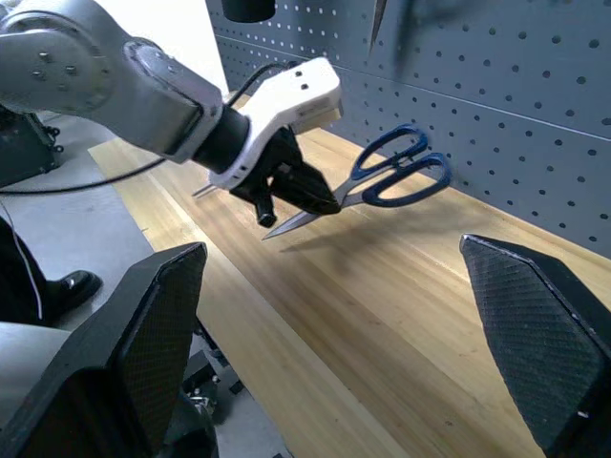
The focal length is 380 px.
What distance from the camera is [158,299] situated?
0.072 meters

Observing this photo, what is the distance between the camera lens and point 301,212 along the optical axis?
378mm

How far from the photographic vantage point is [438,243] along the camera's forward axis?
1.127ft

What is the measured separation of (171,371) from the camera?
0.253 feet

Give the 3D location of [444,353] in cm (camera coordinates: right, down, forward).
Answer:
(10.2, 8.7, 26.2)

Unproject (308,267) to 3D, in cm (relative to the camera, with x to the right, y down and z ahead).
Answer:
(0.9, 3.5, 34.7)

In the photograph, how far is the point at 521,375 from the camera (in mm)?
78

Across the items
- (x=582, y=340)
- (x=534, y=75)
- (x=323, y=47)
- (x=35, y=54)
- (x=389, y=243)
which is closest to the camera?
(x=582, y=340)

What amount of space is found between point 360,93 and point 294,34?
5.66 inches

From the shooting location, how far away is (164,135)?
9.82 inches

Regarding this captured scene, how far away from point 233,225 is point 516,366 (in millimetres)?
356

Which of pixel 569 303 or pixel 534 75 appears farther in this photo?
pixel 534 75

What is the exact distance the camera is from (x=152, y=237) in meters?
0.424

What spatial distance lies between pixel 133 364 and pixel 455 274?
29.9 cm

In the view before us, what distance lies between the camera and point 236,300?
33.2 cm

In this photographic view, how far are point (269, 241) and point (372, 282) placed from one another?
0.117 m

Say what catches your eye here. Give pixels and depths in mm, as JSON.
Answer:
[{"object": "blue-handled scissors", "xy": [397, 173], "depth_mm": 351}]

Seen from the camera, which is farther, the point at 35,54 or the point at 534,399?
the point at 35,54
